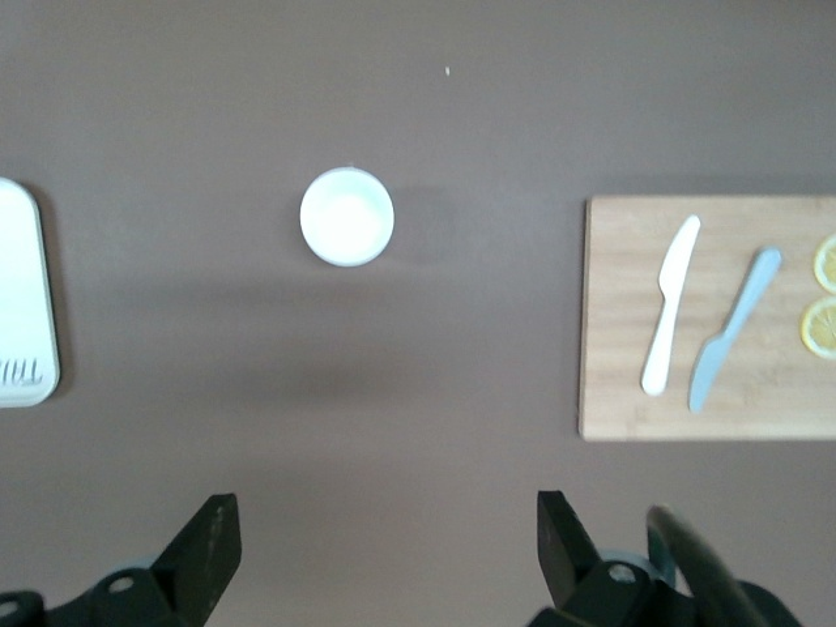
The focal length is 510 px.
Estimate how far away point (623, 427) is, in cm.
50.1
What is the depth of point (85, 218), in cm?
48.8
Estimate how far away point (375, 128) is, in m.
0.479
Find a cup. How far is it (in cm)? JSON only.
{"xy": [346, 217], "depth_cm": 42.5}
